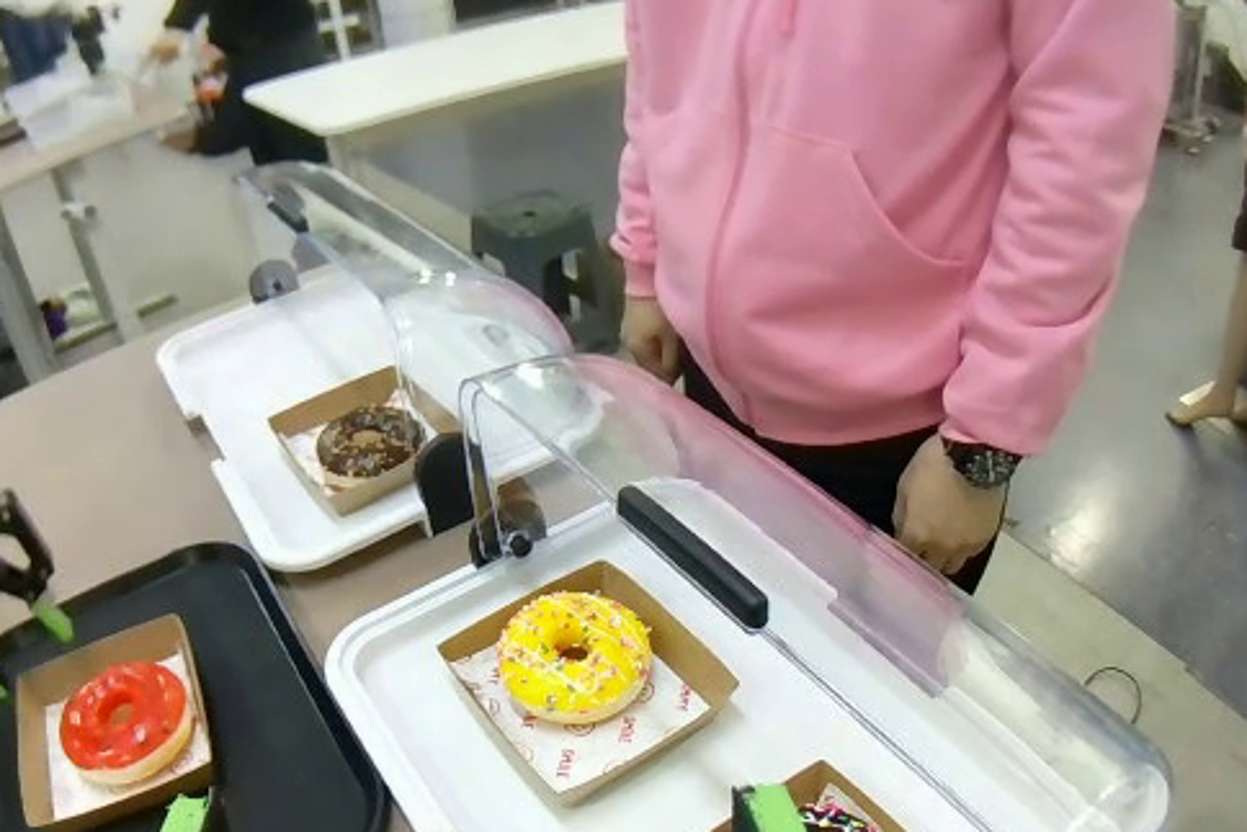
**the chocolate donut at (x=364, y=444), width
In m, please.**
Roughly 0.088 meters.

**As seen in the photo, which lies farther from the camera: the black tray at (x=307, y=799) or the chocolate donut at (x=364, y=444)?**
I think the chocolate donut.

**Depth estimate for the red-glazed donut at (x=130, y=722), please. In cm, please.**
56.5 centimeters, roughly.

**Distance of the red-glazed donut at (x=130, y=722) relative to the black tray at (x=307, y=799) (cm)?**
13.4 centimeters

